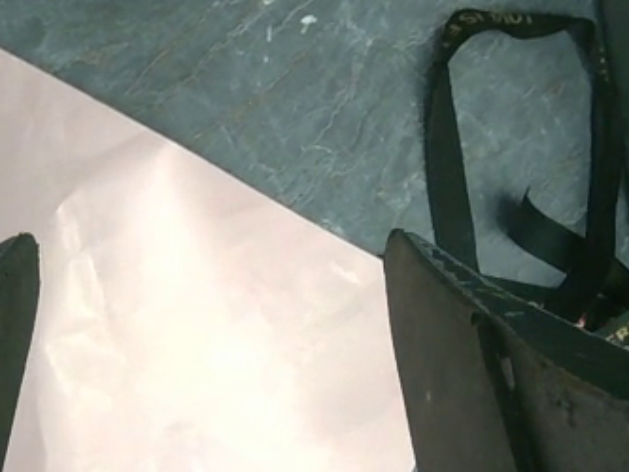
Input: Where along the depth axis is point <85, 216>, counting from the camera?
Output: 319 millimeters
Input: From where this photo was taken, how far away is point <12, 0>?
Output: 302 millimeters
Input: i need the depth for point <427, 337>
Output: 125 millimeters
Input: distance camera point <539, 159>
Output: 447 millimeters
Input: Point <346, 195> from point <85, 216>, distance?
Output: 136 millimeters
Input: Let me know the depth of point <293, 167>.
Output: 373 millimeters
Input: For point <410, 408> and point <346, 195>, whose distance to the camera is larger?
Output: Point <346, 195>
